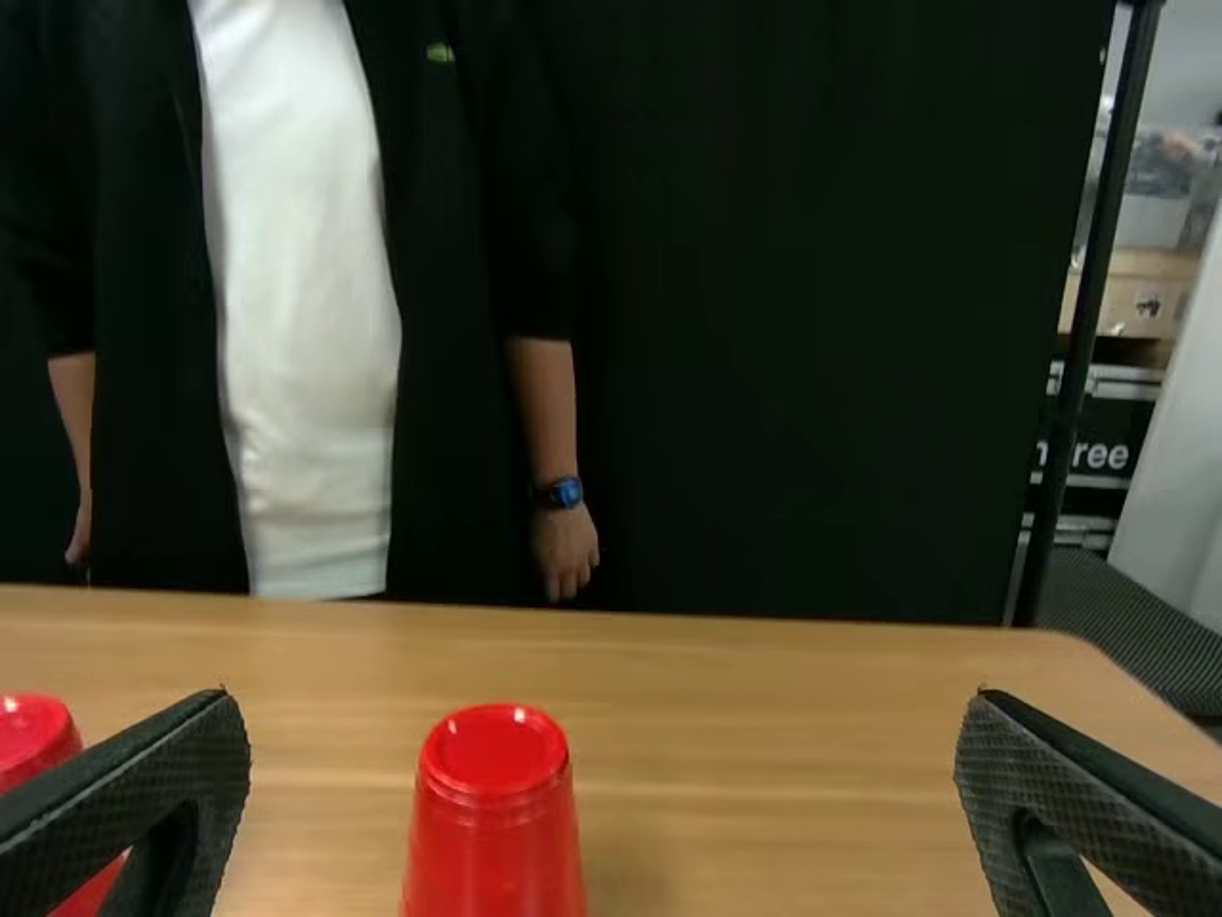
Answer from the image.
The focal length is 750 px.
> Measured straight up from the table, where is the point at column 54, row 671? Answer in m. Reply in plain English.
Relative to the table, the height of the point at column 54, row 671 is 0.000 metres.
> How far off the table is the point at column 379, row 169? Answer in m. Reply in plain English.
Measured up from the table, the point at column 379, row 169 is at 0.374 metres.
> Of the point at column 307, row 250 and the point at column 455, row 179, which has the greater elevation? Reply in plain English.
Of the point at column 307, row 250 and the point at column 455, row 179, the point at column 455, row 179 is higher.
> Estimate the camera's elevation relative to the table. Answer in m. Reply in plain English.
The lens's height over the table is 0.318 metres.
